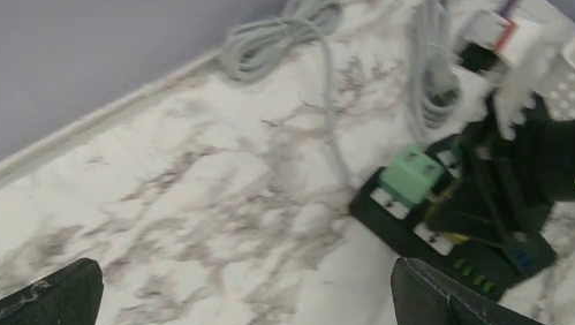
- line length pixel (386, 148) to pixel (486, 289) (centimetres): 17.5
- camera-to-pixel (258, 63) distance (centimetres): 55.0
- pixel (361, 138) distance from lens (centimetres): 53.3
